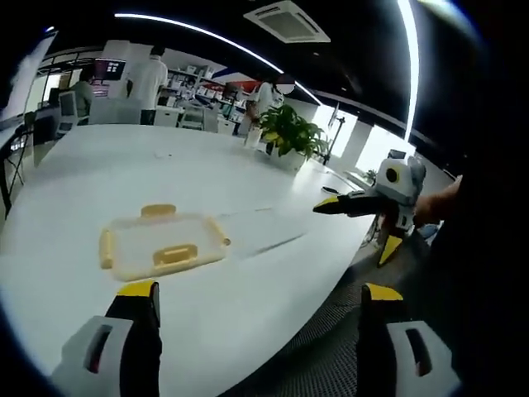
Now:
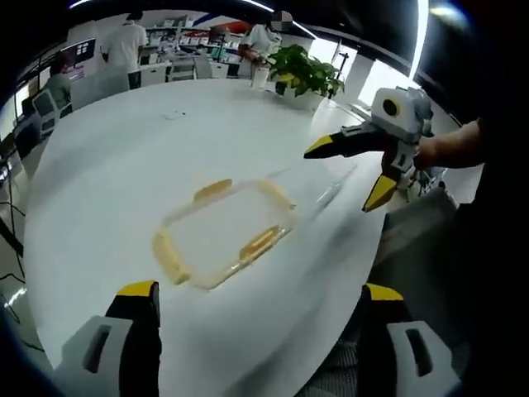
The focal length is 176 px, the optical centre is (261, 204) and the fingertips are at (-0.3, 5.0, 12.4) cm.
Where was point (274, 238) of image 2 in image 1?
[193, 259]
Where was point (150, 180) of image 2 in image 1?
[120, 194]
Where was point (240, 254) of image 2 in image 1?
[153, 259]
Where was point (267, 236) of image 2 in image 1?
[181, 251]
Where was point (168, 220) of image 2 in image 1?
[117, 222]
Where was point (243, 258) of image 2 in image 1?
[157, 264]
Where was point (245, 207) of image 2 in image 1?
[182, 232]
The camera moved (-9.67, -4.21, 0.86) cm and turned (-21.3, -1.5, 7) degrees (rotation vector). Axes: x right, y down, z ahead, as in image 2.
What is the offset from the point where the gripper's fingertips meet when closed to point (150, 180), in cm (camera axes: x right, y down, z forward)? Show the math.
Same point in image 1: (120, 194)
Lens distortion: too large to triangulate
Estimated depth ≈ 24.3 cm
Right of the camera ≈ -18.3 cm
Down from the camera ≈ -3.9 cm
Offset = (right, down, depth) - fingertips = (-18.3, -3.9, 24.3) - (-0.3, 5.0, 12.4) = (-18.0, -8.9, 11.9) cm
Between the fingers? no
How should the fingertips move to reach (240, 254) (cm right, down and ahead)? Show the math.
Same point in image 1: (153, 259)
Lens distortion: too large to triangulate
Estimated depth ≈ 18.0 cm
Right of the camera ≈ -2.3 cm
Down from the camera ≈ 5.3 cm
Offset = (right, down, depth) - fingertips = (-2.3, 5.3, 18.0) - (-0.3, 5.0, 12.4) = (-2.0, 0.3, 5.6) cm
Between the fingers? no
